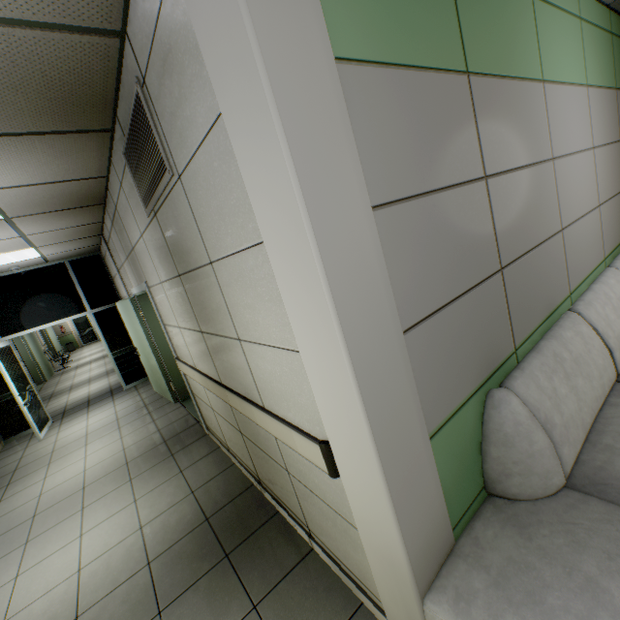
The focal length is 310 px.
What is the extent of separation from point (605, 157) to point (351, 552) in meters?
3.96

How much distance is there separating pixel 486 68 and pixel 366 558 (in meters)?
2.62

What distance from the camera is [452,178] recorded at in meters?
1.45

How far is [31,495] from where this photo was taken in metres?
4.09

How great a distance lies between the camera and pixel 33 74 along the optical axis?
1.62 meters

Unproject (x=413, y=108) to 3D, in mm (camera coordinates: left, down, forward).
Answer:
(-426, -830, 1279)

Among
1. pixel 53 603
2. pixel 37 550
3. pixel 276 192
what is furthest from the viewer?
pixel 37 550

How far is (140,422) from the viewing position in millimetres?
5320

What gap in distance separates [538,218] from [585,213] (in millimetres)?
1003

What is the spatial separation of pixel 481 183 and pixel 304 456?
168 centimetres

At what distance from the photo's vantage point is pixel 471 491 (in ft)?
5.07

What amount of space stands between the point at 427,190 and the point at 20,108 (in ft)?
7.77

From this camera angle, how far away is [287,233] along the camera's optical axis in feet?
3.42

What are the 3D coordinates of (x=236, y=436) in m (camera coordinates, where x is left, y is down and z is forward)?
(0.70, 1.21, 2.97)

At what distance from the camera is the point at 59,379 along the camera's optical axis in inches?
454

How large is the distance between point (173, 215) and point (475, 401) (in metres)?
2.09

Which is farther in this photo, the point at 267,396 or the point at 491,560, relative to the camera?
the point at 267,396

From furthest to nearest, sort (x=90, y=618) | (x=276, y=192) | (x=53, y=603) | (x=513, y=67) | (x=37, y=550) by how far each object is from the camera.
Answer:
(x=37, y=550), (x=53, y=603), (x=90, y=618), (x=513, y=67), (x=276, y=192)

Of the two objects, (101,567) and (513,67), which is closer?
(513,67)

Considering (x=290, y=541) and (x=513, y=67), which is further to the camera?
(x=290, y=541)

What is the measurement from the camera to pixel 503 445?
1464 mm

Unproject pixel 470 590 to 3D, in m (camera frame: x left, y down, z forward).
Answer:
(-0.62, 1.08, 1.20)

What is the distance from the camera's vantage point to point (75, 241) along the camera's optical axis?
5.57m
